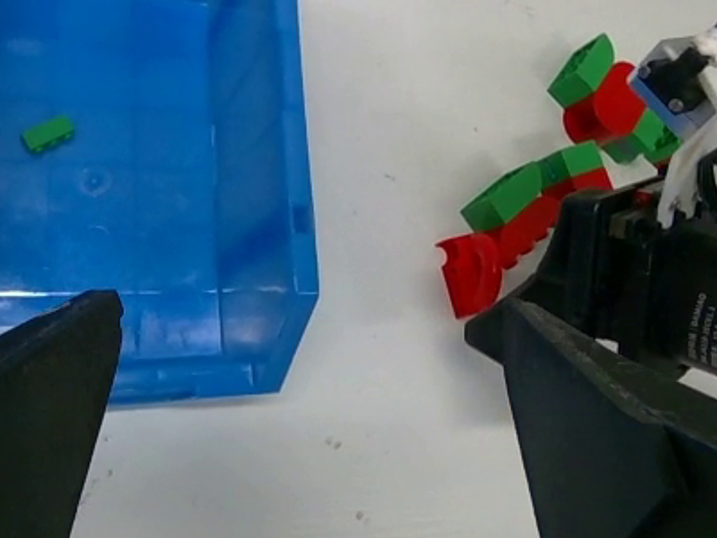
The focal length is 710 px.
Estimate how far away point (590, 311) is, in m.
0.300
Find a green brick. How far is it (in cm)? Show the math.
Location: (579, 78)
Endpoints: (558, 103), (609, 41)
Span in pixels = √((609 − 558)² + (103 − 41)²) = 80 px
Physical span ≈ 5.6 cm
Distance = focal length × physical span / span in pixels = 710 × 5.6 / 80 = 49.7 cm
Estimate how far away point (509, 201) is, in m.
0.428
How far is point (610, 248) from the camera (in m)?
0.292
